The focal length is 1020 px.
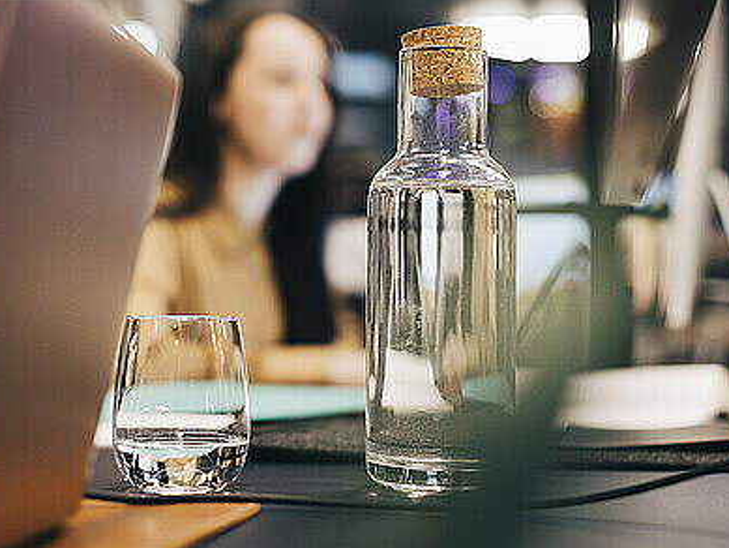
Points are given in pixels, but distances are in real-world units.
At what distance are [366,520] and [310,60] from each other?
1.85 meters

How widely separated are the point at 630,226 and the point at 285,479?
586 mm

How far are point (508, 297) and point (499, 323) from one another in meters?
0.02

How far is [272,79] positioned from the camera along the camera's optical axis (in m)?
2.16

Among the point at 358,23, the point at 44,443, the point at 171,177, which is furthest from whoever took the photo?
the point at 358,23

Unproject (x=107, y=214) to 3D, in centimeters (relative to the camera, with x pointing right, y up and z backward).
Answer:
(-9, 2, -38)

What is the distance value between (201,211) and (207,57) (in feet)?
1.08

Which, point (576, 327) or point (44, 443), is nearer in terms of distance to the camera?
point (44, 443)

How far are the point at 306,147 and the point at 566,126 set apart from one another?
3.90 metres

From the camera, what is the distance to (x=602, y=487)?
1.58 ft

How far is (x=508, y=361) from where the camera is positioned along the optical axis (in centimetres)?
49

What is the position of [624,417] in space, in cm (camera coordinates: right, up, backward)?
(18, -10, -70)

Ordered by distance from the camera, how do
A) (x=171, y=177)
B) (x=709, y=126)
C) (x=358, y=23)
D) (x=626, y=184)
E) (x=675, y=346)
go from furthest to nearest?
(x=358, y=23), (x=171, y=177), (x=675, y=346), (x=709, y=126), (x=626, y=184)

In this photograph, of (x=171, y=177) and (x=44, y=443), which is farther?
(x=171, y=177)

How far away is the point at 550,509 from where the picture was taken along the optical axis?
17.4 inches

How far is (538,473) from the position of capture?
0.26 m

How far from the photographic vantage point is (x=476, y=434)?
0.47 metres

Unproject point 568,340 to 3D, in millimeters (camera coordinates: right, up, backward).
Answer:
(75, -24, -374)

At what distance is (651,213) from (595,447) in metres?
0.61

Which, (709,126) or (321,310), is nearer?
(709,126)

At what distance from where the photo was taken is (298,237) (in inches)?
89.1

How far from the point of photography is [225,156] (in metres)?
2.19

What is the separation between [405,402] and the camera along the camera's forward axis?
1.59ft
